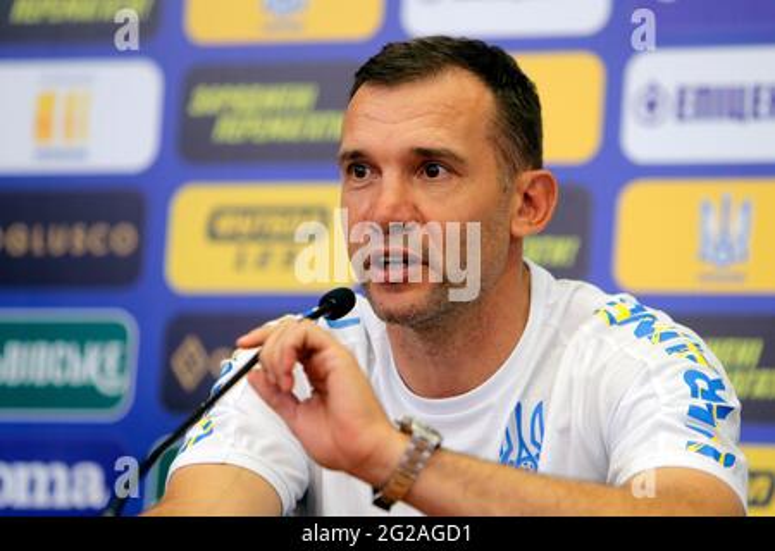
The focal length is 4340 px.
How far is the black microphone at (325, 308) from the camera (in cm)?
316.3
